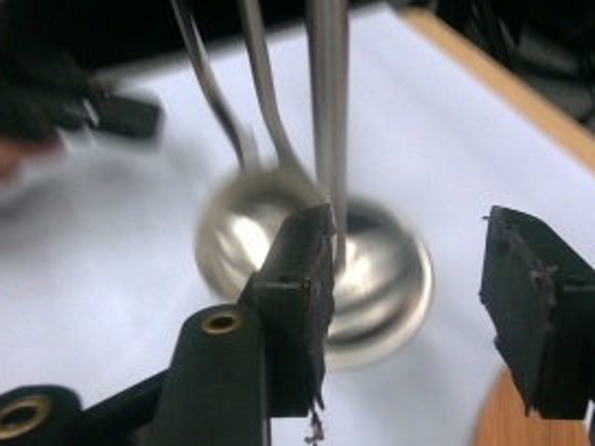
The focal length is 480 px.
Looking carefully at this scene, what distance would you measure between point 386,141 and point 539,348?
38.7 centimetres

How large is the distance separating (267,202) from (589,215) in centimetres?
29.9

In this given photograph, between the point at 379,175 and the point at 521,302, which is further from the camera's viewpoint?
the point at 379,175

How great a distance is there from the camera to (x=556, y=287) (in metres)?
0.068

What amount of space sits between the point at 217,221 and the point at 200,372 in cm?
16.8

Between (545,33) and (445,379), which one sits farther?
(545,33)

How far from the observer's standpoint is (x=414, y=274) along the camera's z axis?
0.348m

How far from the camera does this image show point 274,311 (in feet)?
0.244

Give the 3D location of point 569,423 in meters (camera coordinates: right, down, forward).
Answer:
(0.169, 0.125, 0.275)

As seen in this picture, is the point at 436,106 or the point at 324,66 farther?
the point at 436,106

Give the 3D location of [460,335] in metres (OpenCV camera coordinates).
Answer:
(0.114, 0.079, 0.320)

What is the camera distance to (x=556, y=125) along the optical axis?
0.457 meters

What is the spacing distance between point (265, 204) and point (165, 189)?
0.725ft

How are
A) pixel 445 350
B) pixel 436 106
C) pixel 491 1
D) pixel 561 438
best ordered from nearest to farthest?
pixel 561 438 → pixel 445 350 → pixel 436 106 → pixel 491 1

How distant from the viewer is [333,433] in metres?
0.288

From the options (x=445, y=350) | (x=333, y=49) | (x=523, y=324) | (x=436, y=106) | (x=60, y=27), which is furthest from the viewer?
(x=60, y=27)

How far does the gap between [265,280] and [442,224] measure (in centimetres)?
32.9

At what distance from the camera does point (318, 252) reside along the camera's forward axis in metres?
0.085

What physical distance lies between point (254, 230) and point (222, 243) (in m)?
0.016

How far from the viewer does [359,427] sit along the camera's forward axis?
0.949ft

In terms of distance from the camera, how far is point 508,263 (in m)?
0.086

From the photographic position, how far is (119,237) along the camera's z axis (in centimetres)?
39.5

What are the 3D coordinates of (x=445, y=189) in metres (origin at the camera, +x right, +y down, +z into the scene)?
(0.129, -0.030, 0.402)
